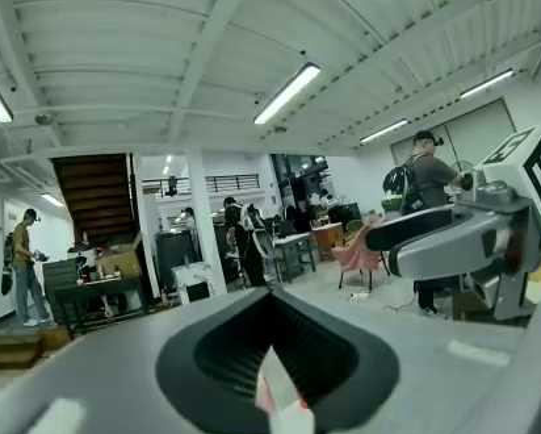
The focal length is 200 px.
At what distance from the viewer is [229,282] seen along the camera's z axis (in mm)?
3273

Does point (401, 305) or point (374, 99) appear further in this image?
point (374, 99)

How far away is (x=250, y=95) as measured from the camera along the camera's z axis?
90.64 inches

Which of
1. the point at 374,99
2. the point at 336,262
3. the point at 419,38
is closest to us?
the point at 419,38

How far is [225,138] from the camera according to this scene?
3.276 m

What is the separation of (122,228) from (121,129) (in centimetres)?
215.3

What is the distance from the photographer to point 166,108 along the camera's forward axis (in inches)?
72.60

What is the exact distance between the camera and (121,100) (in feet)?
5.602

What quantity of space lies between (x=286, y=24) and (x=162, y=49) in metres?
1.164

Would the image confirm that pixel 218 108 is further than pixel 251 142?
No

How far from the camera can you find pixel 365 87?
98.76 inches

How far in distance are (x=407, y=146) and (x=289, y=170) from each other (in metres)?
3.240

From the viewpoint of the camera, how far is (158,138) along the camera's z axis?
2.600 m

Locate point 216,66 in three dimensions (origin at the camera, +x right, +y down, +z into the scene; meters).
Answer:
(-0.570, -1.542, 1.657)

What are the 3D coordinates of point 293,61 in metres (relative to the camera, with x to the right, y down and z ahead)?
(0.265, -1.720, 1.794)

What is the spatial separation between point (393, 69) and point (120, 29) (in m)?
3.283

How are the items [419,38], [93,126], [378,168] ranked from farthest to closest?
[378,168]
[93,126]
[419,38]

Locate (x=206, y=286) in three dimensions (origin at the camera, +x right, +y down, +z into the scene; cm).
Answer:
(-77.8, 86.5, 236.8)

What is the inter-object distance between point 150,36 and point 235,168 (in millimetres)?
3751

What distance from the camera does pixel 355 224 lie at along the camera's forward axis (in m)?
4.423

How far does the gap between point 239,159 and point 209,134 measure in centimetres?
180.2

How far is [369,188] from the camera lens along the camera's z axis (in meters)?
4.807

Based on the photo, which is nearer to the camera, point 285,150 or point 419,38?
point 419,38
